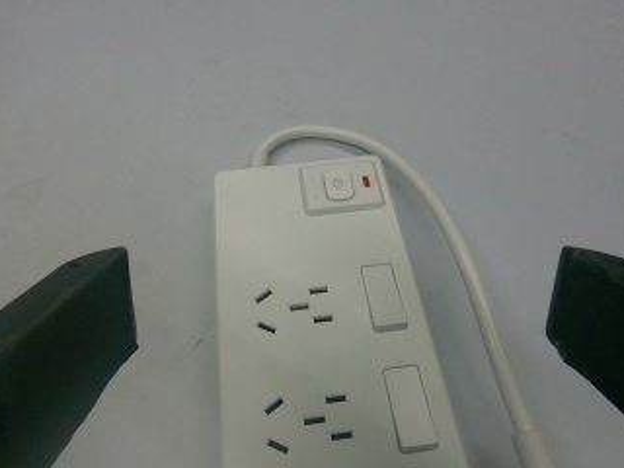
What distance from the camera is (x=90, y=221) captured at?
223mm

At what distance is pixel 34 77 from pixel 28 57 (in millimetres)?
23

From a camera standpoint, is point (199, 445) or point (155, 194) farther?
point (155, 194)

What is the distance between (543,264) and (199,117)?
0.692 feet

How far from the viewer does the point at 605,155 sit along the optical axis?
0.830 ft

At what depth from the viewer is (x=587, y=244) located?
222 mm

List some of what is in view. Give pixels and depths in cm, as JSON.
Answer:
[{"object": "white power strip", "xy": [316, 322], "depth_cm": 17.3}]

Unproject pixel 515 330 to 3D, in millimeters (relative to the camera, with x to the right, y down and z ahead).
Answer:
(95, 45, 199)

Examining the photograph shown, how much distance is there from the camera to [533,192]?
0.239 meters

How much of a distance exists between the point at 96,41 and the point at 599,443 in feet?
1.228

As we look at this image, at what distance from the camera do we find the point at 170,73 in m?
0.283

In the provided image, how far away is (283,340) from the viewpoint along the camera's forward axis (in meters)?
0.169

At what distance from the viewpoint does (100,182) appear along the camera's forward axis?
9.28 inches

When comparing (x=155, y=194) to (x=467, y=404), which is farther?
(x=155, y=194)

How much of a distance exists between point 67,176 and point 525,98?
28.5 centimetres

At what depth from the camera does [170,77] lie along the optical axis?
280 millimetres

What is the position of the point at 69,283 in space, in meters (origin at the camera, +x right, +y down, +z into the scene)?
(-0.042, 0.009, 0.072)

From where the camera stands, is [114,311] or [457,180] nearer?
[114,311]
